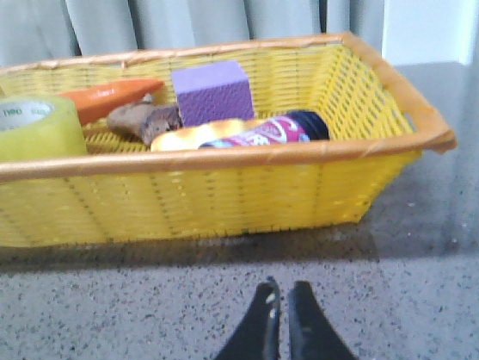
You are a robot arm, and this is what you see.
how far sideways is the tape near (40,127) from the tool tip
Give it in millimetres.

Left by 166 millimetres

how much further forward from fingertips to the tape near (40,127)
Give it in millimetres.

203 millimetres

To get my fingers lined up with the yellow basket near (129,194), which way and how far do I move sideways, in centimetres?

Left by 7.5 centimetres

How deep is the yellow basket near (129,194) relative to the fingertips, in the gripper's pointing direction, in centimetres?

10.4 centimetres

